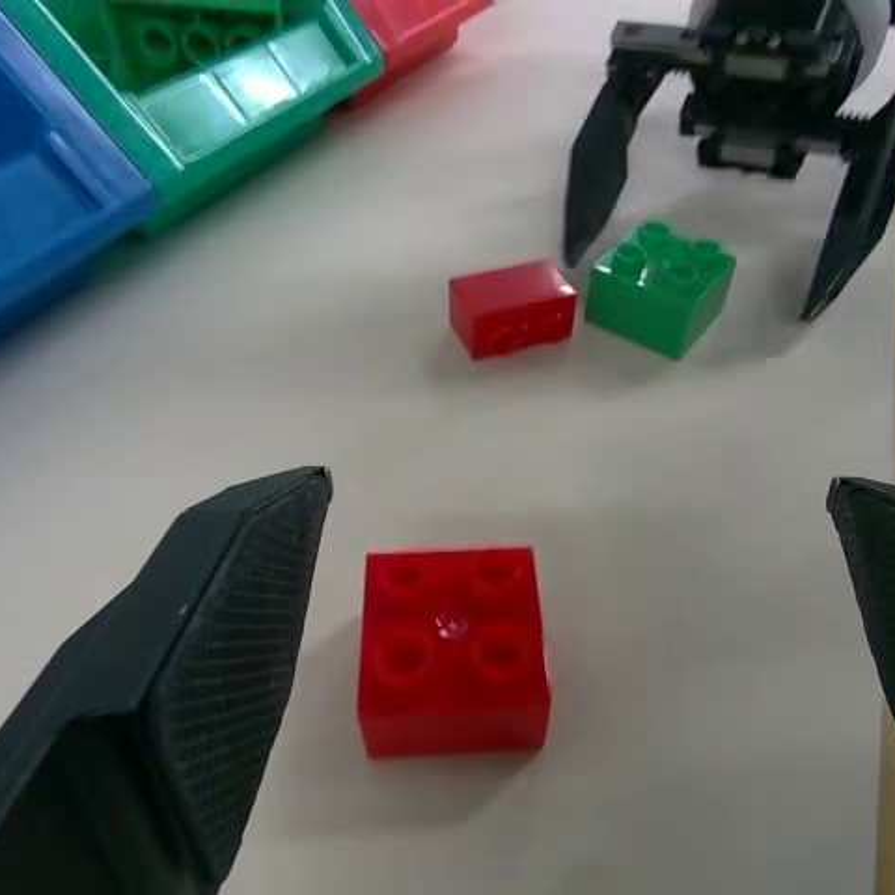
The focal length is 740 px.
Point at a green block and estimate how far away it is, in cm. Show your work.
Position in the image: (659, 288)
Edge pixels: (599, 259), (719, 311)
Apparent size = √((719 − 599)² + (311 − 259)²) = 131 px
Physical size ≈ 3.8 cm
Distance from the camera = focal length × physical size ÷ apparent size = 740 × 3.8 ÷ 131 = 21.5 cm
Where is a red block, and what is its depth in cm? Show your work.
Position in the image: (450, 679)
Edge pixels: (447, 552), (456, 753)
Apparent size = √((456 − 447)² + (753 − 552)²) = 201 px
Physical size ≈ 3.4 cm
Distance from the camera = focal length × physical size ÷ apparent size = 740 × 3.4 ÷ 201 = 12.5 cm
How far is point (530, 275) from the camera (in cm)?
20.9
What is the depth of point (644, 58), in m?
0.232
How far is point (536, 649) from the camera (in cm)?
12.3
